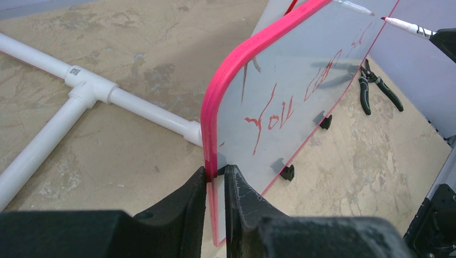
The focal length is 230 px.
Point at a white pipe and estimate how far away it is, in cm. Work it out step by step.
Pixel: (14, 177)
Endpoints: (28, 145), (44, 159)
Span in pixels = √((44 - 28)² + (159 - 145)²) = 21 px
Actual span ≈ 2.5 cm
Distance = focal length × actual span / span in pixels = 230 × 2.5 / 21 = 27.4 cm
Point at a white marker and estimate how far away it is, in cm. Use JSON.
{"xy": [411, 28], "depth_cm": 26.9}
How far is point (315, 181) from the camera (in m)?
0.42
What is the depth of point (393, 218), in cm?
44.9
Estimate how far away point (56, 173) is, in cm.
30.4
